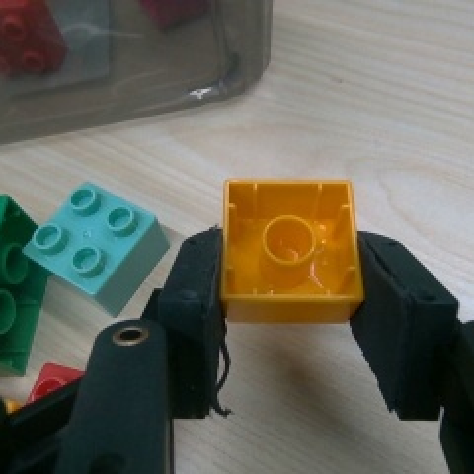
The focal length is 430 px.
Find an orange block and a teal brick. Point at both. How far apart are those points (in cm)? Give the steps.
Orange block: at (291, 281), depth ≈ 9.8 cm
Teal brick: at (99, 243), depth ≈ 13.3 cm
Offset across the image ≈ 5.7 cm
Depth offset = 13.3 − 9.8 = 3.5 cm
Total distance = √(offset across the image² + depth offset²) = √(5.7² + 3.5²) = 6.7 cm
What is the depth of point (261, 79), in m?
0.194
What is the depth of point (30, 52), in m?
0.189
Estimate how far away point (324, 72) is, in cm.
19.3
